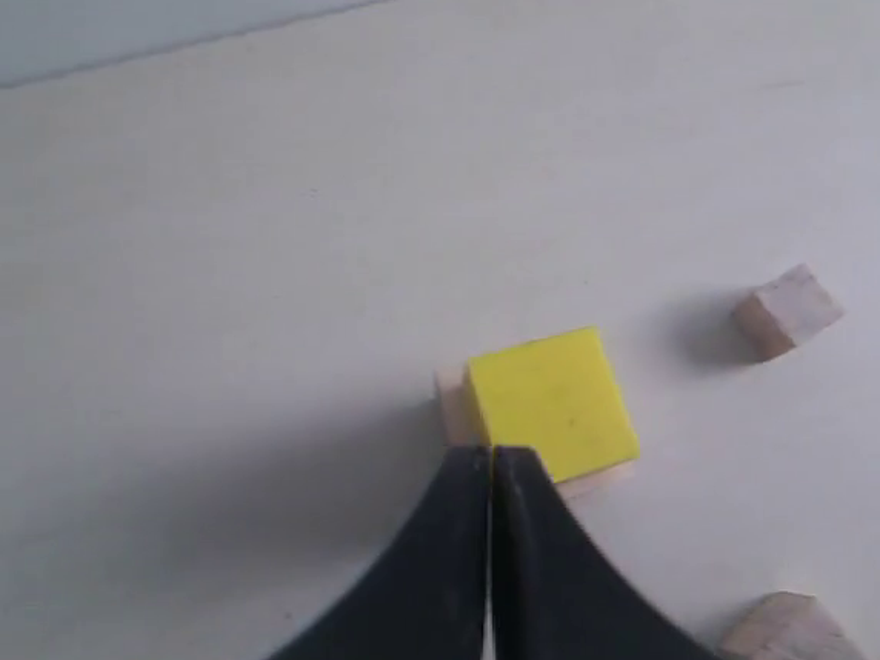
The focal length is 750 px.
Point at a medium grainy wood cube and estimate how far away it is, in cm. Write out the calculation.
Position in the image: (791, 308)
Opposite edges: (749, 336), (822, 287)
Span in pixels = sqrt((822 - 749)^2 + (336 - 287)^2) = 88 px
True span ≈ 5.1 cm
Distance from the camera = focal length * true span / span in pixels = 750 * 5.1 / 88 = 43.5 cm
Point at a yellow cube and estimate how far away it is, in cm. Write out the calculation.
Position in the image: (545, 396)
Opposite edges: (532, 342), (572, 478)
Span in pixels = sqrt((572 - 532)^2 + (478 - 342)^2) = 142 px
True span ≈ 5.9 cm
Distance from the camera = focal length * true span / span in pixels = 750 * 5.9 / 142 = 31.2 cm
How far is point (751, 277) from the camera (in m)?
0.492
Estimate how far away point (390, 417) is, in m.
0.451
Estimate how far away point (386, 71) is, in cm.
51.8
